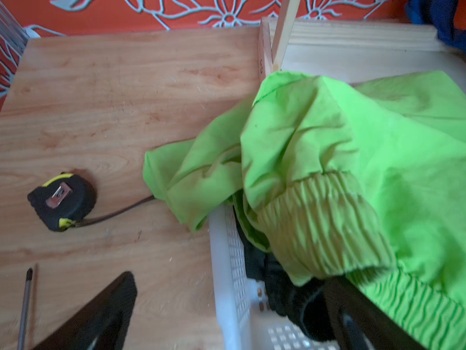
Prompt: Estimate the distance between the camera and the tape measure near column 62, row 200.
Response: 27.6 cm

Prompt: To center the gripper on the tape measure near column 62, row 200, go left or right?
Response: left

